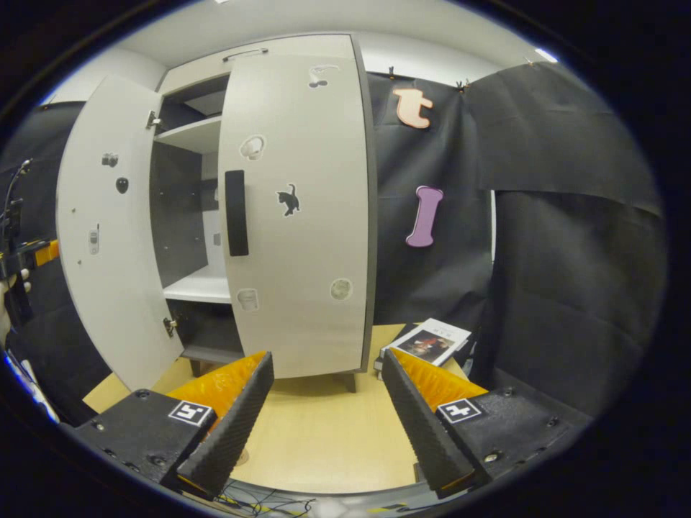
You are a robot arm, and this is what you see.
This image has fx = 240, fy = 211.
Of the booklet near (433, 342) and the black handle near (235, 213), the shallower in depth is the black handle.
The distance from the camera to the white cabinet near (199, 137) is 42.2 cm.
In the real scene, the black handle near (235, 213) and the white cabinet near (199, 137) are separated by 34.7 cm, point to point.
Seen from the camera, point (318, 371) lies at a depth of 46.5 cm.
